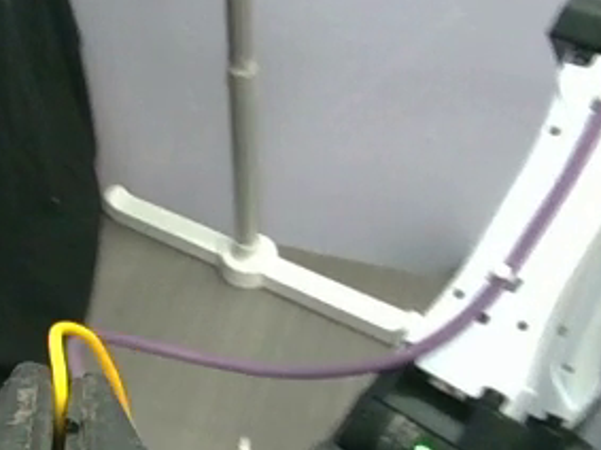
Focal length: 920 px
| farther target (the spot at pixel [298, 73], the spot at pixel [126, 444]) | The spot at pixel [298, 73]. |
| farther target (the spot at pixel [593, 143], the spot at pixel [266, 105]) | The spot at pixel [266, 105]. |
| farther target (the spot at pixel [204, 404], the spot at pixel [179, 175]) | The spot at pixel [179, 175]. |
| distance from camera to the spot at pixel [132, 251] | 38.7 inches. |
